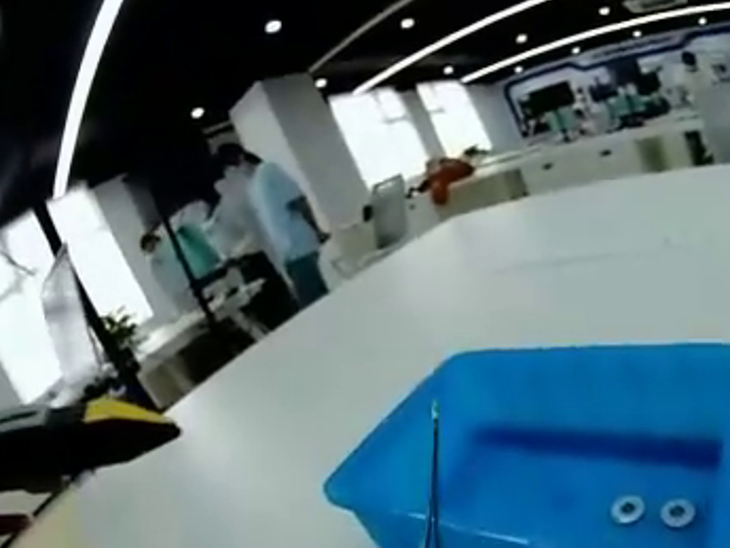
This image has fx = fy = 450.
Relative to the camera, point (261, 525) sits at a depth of 0.26m.
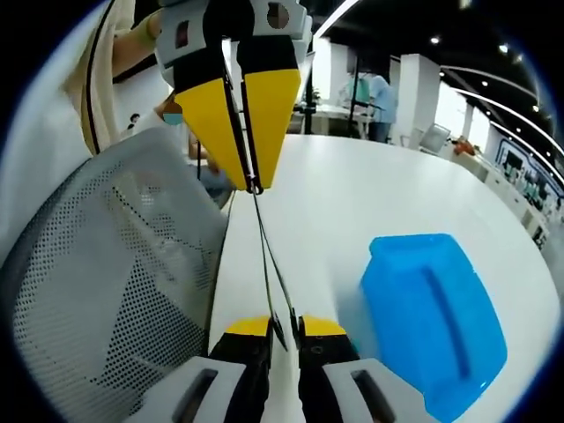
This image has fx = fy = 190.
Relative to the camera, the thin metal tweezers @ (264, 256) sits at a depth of 0.19m.
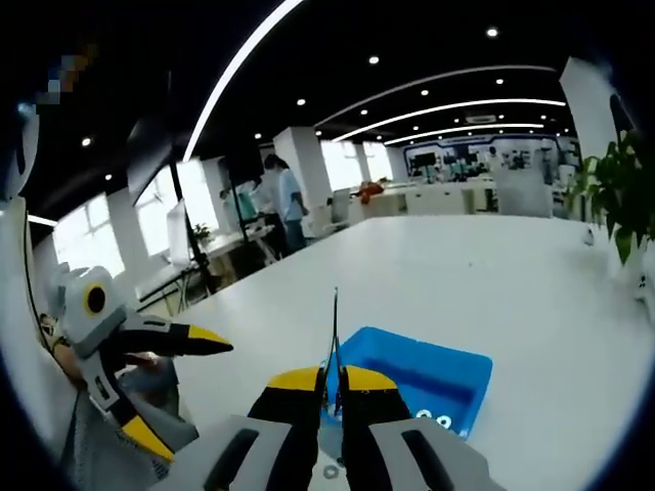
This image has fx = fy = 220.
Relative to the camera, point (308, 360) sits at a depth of 0.30m.
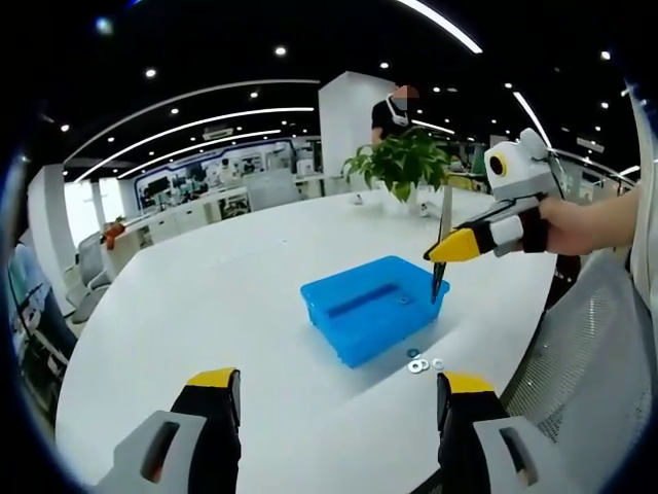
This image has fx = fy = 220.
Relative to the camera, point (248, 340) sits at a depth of 0.27m.
